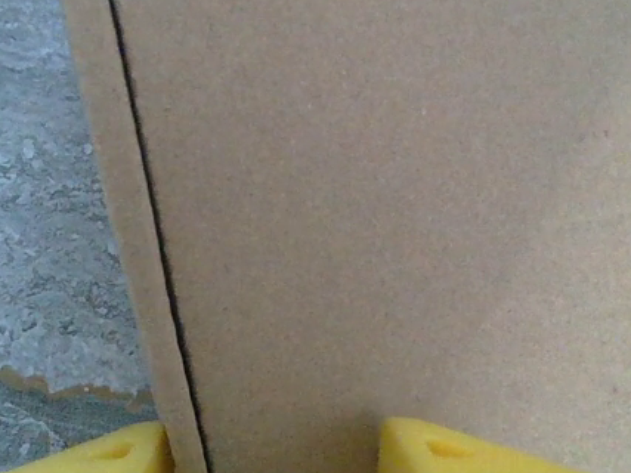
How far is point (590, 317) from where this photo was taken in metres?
0.106

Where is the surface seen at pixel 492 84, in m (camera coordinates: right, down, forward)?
(0.028, -0.024, 0.095)

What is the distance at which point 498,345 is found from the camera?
0.329 ft

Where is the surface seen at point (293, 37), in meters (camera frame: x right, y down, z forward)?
(-0.003, -0.028, 0.082)

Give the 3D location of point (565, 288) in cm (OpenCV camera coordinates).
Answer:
(4.3, 0.9, 10.4)

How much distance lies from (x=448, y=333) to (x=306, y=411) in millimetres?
26

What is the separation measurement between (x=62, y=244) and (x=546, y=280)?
0.292ft

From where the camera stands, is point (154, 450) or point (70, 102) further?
point (70, 102)

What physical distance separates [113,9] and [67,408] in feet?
0.254

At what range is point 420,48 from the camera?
0.294 feet

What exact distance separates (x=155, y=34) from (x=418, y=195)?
45 millimetres

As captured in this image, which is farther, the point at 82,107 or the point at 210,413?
the point at 82,107

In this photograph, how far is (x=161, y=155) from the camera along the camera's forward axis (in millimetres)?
78

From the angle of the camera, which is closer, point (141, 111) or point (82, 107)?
point (141, 111)

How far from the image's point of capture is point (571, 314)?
0.344 ft

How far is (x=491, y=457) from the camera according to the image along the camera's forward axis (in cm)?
7.7

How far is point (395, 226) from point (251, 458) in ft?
0.136

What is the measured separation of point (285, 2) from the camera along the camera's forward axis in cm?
8.2

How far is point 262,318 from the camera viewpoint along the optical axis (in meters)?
0.085

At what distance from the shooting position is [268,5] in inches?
3.19

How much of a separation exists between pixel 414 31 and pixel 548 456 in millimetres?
78
